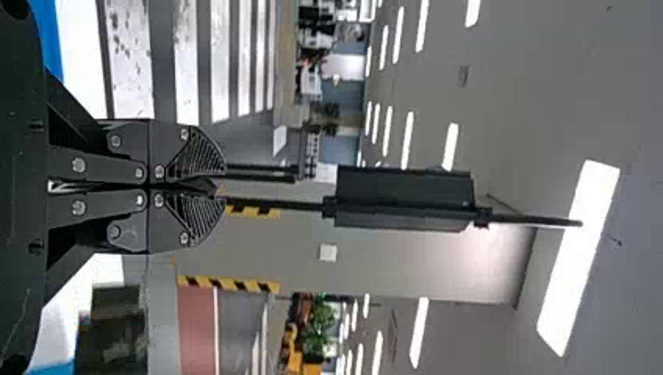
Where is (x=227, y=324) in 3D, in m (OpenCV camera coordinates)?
(-1.275, 1.690, 4.097)

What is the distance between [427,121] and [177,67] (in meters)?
3.916

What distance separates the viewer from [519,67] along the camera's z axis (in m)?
2.816

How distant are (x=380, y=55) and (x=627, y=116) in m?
9.330

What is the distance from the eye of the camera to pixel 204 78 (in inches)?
111.20

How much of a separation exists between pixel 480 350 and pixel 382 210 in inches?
93.28

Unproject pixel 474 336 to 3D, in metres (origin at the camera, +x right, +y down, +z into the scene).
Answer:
(1.383, 1.474, 3.270)

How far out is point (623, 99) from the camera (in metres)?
1.809

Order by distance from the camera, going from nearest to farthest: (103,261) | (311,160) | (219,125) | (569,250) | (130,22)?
(103,261) < (130,22) < (569,250) < (219,125) < (311,160)

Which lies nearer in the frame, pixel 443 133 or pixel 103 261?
pixel 103 261

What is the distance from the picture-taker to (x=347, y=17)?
10.415 m

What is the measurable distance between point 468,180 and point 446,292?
118.1 centimetres

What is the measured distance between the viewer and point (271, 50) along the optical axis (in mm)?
5728

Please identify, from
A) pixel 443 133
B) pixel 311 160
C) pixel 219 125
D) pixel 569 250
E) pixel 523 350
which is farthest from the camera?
pixel 311 160

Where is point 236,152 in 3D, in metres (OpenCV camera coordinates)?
(-1.120, -0.391, 3.969)

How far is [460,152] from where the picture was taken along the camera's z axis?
3.944 meters

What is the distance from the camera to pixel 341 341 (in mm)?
9954

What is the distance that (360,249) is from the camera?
8.063 feet

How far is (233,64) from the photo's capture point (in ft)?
12.053

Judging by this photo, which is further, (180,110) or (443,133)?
(443,133)

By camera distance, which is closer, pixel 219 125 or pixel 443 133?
pixel 219 125

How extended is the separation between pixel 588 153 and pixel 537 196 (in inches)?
21.10

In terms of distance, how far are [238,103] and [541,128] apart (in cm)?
307.3
